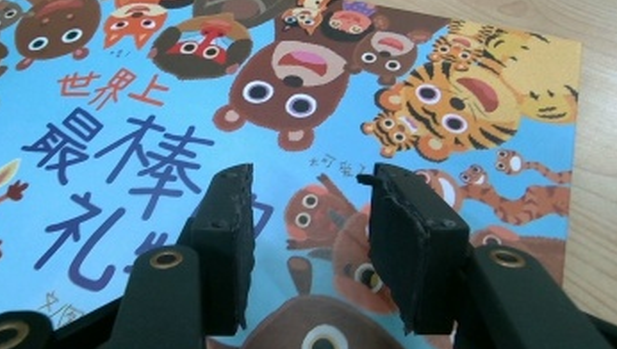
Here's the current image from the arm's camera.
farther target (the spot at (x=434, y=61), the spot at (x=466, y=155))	the spot at (x=434, y=61)
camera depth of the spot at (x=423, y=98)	14 cm
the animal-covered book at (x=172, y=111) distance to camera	15 cm
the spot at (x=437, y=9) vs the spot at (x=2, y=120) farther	the spot at (x=437, y=9)
